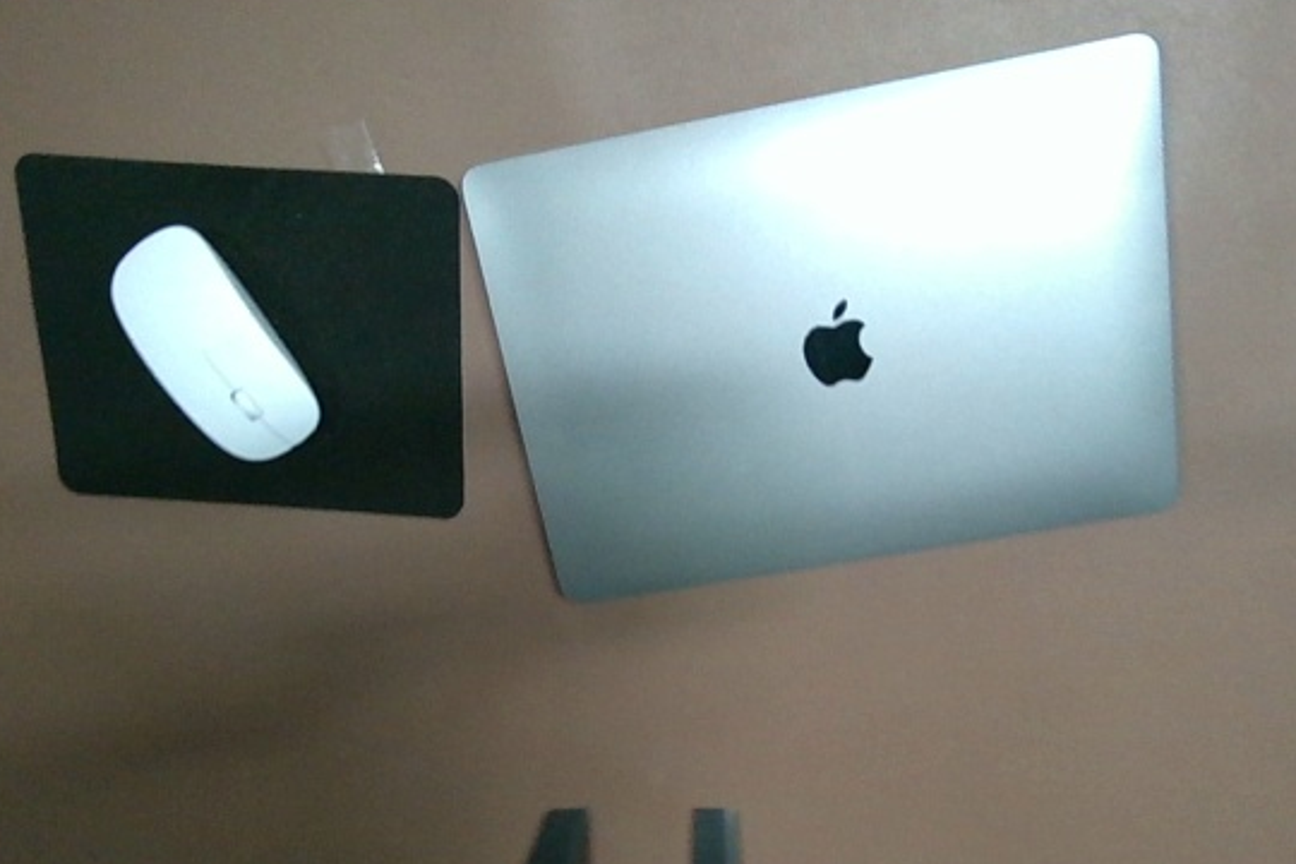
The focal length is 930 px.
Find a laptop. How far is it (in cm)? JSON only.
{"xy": [860, 322], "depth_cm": 42.7}
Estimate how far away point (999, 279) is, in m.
0.42
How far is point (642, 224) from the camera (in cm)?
41.7
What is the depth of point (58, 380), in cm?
45.2
